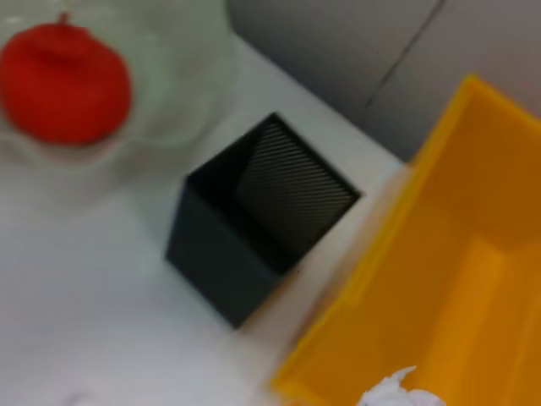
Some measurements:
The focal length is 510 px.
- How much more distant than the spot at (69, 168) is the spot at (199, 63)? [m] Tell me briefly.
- The spot at (199, 63) is farther by 0.07 m.
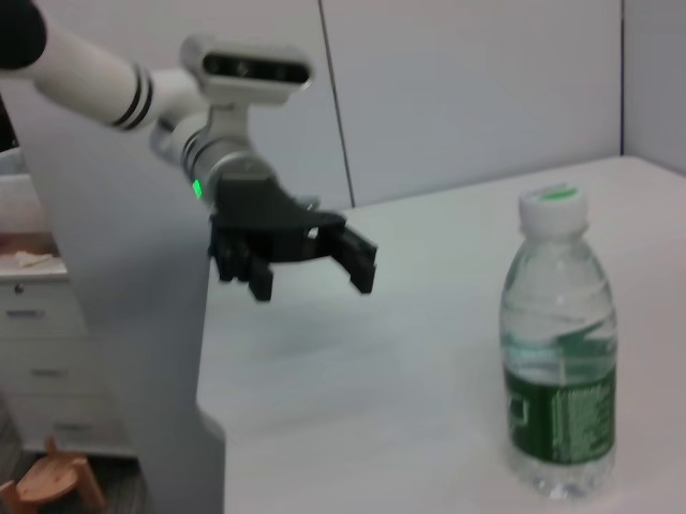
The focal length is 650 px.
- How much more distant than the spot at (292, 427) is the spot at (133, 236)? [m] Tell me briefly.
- The spot at (133, 236) is farther by 0.40 m.
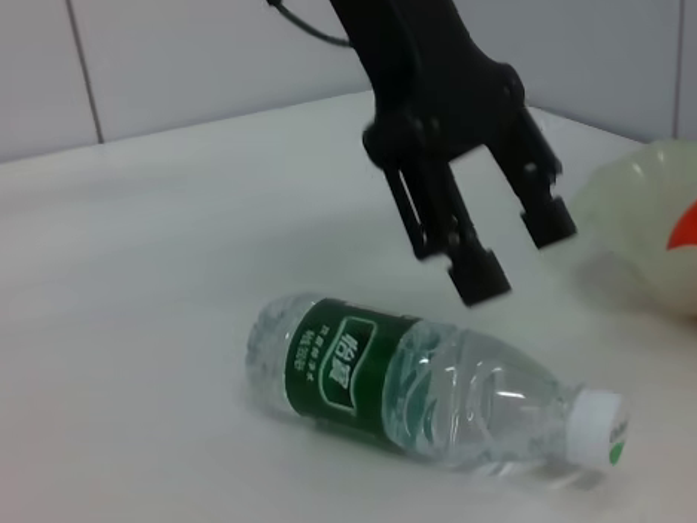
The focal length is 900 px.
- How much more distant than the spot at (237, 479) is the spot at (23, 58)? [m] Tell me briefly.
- The spot at (23, 58) is farther by 0.48 m.
